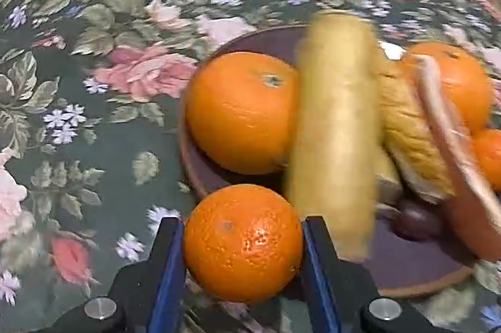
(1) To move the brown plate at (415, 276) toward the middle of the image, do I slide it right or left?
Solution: left
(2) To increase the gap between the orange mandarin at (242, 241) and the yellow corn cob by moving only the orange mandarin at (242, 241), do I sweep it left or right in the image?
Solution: left
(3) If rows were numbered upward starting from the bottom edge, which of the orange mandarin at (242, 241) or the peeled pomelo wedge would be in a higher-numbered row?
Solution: the peeled pomelo wedge
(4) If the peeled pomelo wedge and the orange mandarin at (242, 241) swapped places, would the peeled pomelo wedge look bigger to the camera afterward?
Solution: yes
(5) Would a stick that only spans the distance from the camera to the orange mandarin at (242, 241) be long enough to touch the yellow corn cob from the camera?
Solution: no
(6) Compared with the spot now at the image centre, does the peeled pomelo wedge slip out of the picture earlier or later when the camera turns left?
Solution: earlier
